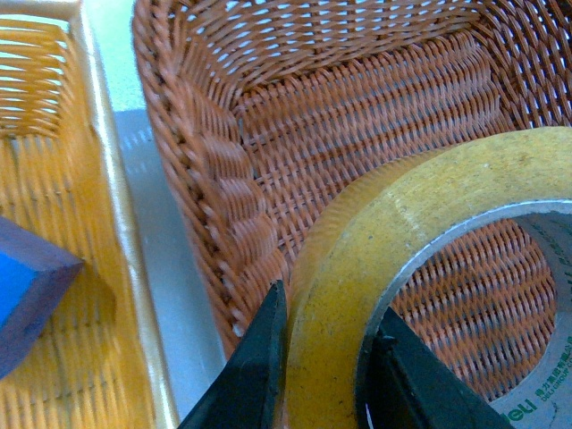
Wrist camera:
Input: In this photo, does the tape seen at x=393, y=233 lie less than 0.04 m from the point the shot was taken from?
Output: nope
Input: In this photo, does the spot at pixel x=101, y=95 lie less than 0.1 m from the point the shot was taken from?
Output: nope
Input: In this photo, does the spot at pixel x=40, y=305 lie less than 0.3 m from the point the shot was taken from?
Output: yep
Input: In this photo, does the spot at pixel x=54, y=153 lie less than 0.4 m from the point the shot was taken from?
Output: yep
Input: In this photo, does the spot at pixel x=569, y=189 lie less than 0.052 m from the point the shot was taken from?
Output: nope
Input: In this photo, does the spot at pixel x=317, y=313 lie less than 0.13 m from the point the shot was taken from?
Output: yep
